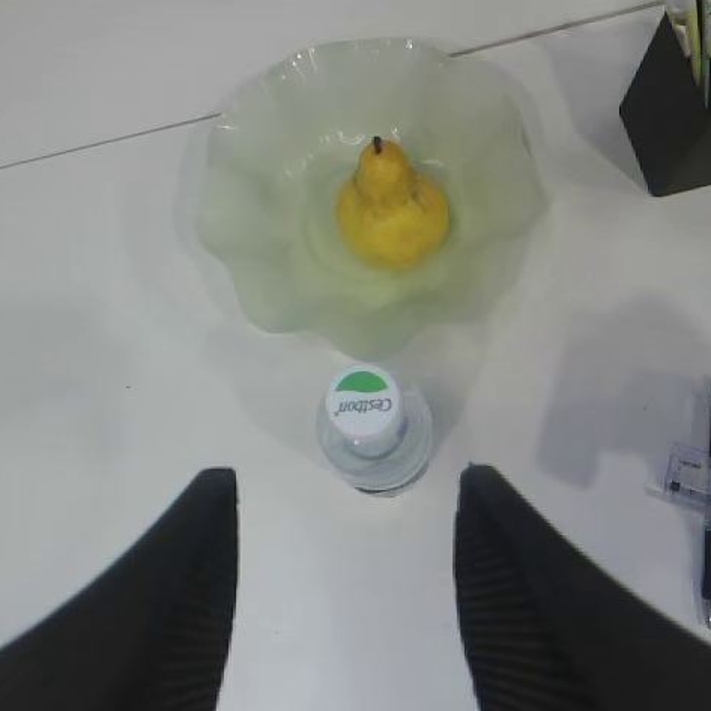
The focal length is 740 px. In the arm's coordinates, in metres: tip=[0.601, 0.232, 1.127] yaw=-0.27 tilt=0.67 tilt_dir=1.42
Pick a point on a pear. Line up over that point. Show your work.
Pear: at (393, 211)
Spot straight below the gripper: (387, 544)
Error right in the image ≈ 0.007 m
Error up in the image ≈ 0.193 m
Image right, in the arm's axes = (cos(yaw), sin(yaw)) = (cos(-0.27), sin(-0.27)) = (0.964, -0.267)
Image up, in the arm's axes = (-sin(yaw), cos(yaw)) = (0.267, 0.964)
Move = error right · image right + error up · image up = 0.007 · (0.964, -0.267) + 0.193 · (0.267, 0.964) = (0.058, 0.184) m
Goal = tip + move = (0.601, 0.232) + (0.058, 0.184) = (0.659, 0.416) m
Distance to move = √(0.058² + 0.184²) = 0.193 m
Lined up before moving (within 0.02 m)? 0.193 ≥ 0.02, so no
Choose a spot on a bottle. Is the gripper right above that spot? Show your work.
Bottle: at (372, 421)
Spot straight below the gripper: (387, 544)
Error right in the image ≈ -0.002 m
Error up in the image ≈ 0.046 m
Image right, in the arm's axes = (cos(yaw), sin(yaw)) = (cos(-0.27), sin(-0.27)) = (0.964, -0.267)
Image up, in the arm's axes = (-sin(yaw), cos(yaw)) = (0.267, 0.964)
Move = error right · image right + error up · image up = -0.002 · (0.964, -0.267) + 0.046 · (0.267, 0.964) = (0.010, 0.045) m
Goal = tip + move = (0.601, 0.232) + (0.010, 0.045) = (0.611, 0.277) m
Distance to move = √(0.010² + 0.045²) = 0.046 m
Lined up (within 0.02 m)? 0.046 ≥ 0.02, so no
